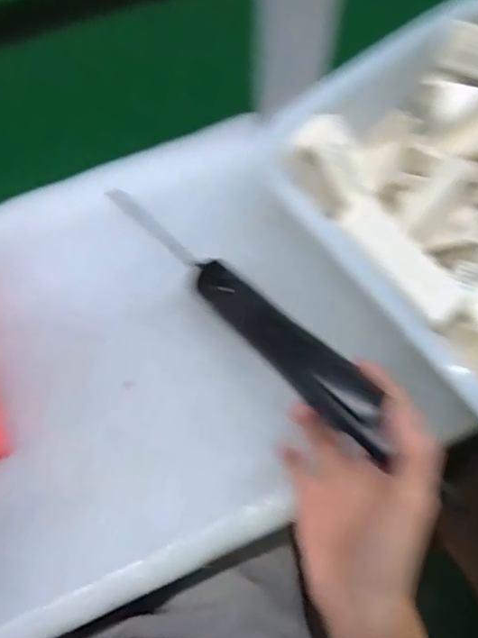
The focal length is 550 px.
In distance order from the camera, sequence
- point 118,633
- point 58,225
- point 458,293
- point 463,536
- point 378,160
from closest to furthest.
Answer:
1. point 458,293
2. point 378,160
3. point 58,225
4. point 118,633
5. point 463,536

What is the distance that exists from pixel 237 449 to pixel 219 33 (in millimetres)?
460

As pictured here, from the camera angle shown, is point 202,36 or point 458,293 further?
point 202,36

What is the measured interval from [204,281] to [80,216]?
137 mm

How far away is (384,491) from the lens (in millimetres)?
310

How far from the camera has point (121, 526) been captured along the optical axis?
0.41 metres

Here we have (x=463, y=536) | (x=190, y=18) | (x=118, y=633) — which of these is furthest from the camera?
(x=463, y=536)

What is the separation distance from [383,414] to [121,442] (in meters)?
0.21

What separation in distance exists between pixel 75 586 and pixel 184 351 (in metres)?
0.18

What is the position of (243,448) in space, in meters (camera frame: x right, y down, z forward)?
(0.003, 0.099, 0.423)

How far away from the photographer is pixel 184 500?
0.42 meters

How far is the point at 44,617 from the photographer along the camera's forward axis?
15.23 inches

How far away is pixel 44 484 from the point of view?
0.41 m

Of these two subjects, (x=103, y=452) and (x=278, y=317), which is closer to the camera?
(x=278, y=317)

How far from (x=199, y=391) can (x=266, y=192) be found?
0.16 metres

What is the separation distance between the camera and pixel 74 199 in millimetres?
478

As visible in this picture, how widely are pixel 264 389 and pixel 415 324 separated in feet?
0.41

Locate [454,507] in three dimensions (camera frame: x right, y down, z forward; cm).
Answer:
(39.3, 34.6, 99.6)

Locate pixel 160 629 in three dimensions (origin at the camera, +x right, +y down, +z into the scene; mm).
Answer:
(-76, 301, 537)

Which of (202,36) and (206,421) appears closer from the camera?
(206,421)

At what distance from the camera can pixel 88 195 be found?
481mm

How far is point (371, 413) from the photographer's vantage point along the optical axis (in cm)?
32.2

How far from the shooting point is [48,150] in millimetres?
619
